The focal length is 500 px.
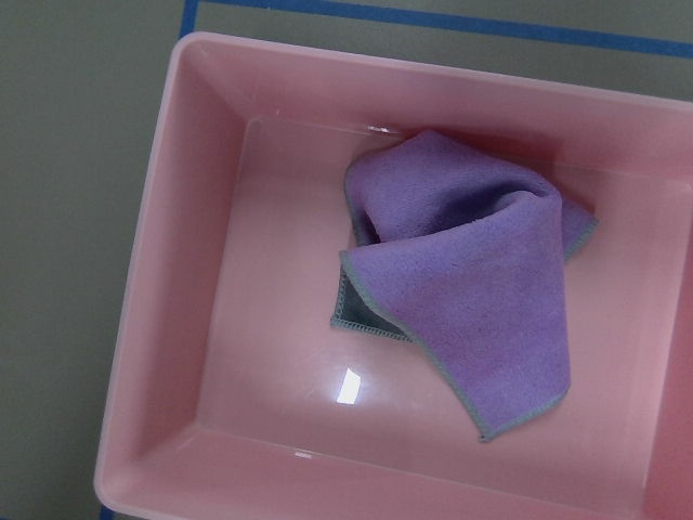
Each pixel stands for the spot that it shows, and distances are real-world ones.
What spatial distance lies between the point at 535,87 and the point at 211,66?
0.167 metres

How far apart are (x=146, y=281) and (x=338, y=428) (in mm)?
162

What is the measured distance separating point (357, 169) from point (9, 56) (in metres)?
0.280

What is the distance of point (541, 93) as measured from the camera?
0.790 feet

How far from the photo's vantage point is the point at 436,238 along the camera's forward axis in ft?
0.871

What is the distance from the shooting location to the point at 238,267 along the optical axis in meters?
0.346

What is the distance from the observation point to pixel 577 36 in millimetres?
335

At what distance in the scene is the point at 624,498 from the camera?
32.2 centimetres

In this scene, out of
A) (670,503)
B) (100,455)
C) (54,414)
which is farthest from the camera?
(54,414)

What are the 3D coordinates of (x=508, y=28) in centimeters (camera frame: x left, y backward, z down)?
(-10.9, -33.9, -15.6)

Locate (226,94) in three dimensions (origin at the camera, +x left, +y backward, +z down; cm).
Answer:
(7.3, -30.2, -9.9)

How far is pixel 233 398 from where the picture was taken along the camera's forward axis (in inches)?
13.54

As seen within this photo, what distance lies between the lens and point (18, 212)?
36.5 cm

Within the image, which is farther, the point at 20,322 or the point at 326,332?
the point at 20,322

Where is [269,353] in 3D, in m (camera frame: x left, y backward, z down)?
(0.054, -0.343, 0.065)

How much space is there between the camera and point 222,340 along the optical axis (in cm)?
34.6

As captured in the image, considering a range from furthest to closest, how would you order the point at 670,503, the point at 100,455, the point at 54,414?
the point at 54,414 → the point at 670,503 → the point at 100,455

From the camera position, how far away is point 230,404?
1.129 feet

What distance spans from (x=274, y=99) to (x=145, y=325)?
157mm

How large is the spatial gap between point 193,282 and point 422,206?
148mm

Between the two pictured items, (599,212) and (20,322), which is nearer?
(599,212)

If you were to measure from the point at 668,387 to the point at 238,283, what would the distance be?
0.288 metres

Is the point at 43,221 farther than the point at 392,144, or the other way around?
the point at 43,221
